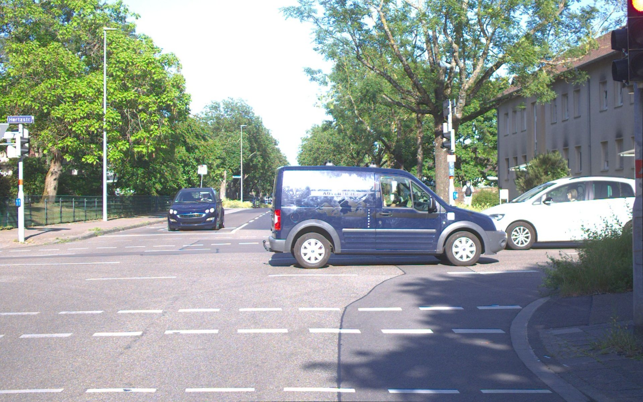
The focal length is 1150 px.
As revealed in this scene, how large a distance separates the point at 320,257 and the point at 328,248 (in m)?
0.22

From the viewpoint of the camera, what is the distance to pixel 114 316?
13.1 metres

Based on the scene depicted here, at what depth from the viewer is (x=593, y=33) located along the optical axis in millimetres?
41574

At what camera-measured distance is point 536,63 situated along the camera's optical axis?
114 feet

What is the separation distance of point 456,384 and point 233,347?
8.10ft

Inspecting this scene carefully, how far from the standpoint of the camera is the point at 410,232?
20.1 metres

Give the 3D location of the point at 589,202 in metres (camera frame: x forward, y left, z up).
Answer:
(24.76, -5.83, -0.11)

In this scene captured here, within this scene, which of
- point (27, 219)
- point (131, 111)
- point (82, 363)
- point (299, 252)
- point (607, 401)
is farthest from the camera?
point (131, 111)

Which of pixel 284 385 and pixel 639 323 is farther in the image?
pixel 639 323

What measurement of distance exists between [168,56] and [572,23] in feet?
63.2

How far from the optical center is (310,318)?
494 inches

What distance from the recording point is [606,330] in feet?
36.5

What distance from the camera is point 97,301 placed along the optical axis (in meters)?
14.7

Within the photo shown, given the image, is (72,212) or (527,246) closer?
(527,246)

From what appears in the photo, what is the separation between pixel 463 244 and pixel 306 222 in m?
2.80

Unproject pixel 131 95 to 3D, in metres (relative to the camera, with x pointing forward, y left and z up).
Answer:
(52.63, 8.61, 4.60)

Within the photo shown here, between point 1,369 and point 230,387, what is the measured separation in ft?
7.21

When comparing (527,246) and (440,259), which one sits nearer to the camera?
(440,259)

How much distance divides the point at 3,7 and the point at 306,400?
1899 inches

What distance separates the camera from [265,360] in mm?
9846

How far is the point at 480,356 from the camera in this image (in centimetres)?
1003

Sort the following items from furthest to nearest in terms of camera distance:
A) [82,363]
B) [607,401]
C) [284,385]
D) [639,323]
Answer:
[639,323]
[82,363]
[284,385]
[607,401]

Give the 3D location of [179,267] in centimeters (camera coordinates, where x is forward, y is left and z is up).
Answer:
(2046, 249, -125)
